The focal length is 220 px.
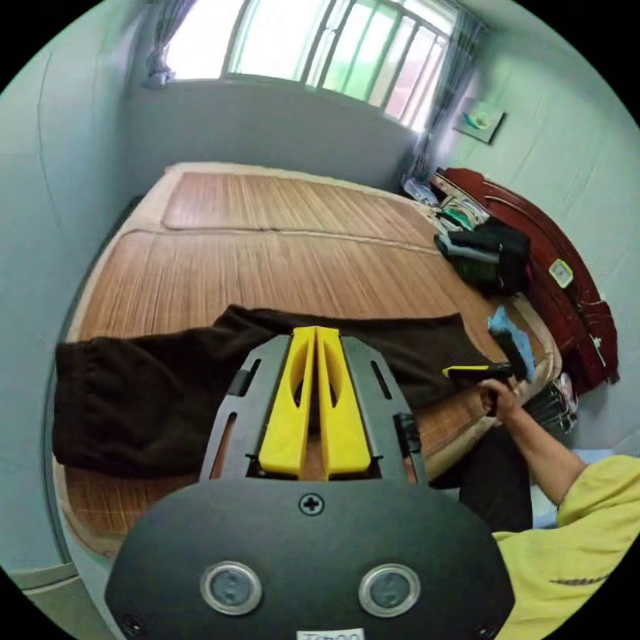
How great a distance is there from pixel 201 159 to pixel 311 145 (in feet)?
3.63

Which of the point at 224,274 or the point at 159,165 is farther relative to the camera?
the point at 159,165

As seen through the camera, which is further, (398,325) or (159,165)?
(159,165)

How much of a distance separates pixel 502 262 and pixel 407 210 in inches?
34.32

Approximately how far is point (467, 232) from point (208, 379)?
4.804ft

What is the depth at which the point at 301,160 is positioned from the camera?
76.94 inches

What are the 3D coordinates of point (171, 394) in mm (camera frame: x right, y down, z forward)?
(-258, 125, 313)

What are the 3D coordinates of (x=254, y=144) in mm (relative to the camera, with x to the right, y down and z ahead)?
(-622, -1735, 1711)

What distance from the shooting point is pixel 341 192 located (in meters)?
1.36

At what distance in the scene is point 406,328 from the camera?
64.0 centimetres

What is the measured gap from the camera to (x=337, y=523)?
1.53 inches

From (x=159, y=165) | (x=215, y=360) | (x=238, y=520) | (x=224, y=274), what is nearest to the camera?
(x=238, y=520)

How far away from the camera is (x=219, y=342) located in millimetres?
397

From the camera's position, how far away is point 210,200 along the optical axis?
2.722ft

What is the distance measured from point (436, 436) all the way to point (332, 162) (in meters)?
2.57

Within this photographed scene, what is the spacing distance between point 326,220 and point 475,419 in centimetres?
98.4

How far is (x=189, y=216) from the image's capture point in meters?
0.71

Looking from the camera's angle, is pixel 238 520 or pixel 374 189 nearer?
pixel 238 520

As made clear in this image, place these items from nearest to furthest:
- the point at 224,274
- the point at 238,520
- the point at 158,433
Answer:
the point at 238,520
the point at 158,433
the point at 224,274

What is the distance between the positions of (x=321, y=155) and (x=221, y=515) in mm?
2645

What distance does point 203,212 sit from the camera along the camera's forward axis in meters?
0.75

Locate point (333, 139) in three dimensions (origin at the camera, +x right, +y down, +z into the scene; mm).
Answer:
(159, -1920, 1884)

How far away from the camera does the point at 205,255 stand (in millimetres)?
601
